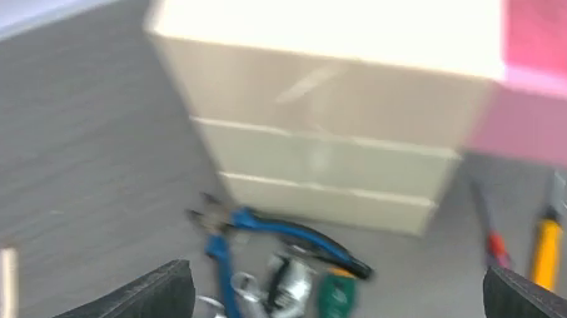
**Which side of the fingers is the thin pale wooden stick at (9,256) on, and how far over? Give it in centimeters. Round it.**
left 30 centimeters

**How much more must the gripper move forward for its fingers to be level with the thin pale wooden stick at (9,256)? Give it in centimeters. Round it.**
about 17 centimeters

